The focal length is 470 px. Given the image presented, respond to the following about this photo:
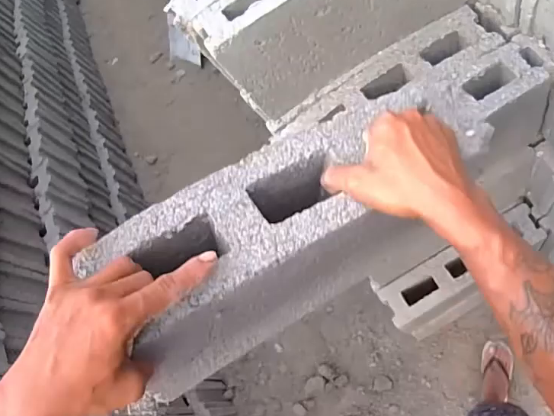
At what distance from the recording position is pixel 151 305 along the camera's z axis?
293 mm

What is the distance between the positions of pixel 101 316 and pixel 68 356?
1.31 inches

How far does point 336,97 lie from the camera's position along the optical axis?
2.411ft

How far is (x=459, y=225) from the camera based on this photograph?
0.322 m

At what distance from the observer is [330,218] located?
1.196 ft

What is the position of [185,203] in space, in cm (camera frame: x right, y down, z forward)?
(-7.3, -0.6, 37.2)

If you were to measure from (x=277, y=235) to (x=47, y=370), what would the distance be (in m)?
0.192

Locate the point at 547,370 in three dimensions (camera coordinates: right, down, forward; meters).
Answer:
(0.193, 0.110, 0.279)

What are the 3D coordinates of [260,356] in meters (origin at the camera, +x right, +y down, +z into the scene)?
(-0.055, 0.438, 1.353)

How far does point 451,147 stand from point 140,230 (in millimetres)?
255

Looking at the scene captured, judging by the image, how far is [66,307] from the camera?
28.3 cm

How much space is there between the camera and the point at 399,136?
1.148ft

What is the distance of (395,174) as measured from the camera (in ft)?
1.133

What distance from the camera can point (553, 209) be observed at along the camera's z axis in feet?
2.821

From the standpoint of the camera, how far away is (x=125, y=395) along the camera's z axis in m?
0.280

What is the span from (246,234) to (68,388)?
17.2cm

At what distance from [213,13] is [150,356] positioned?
1.624ft
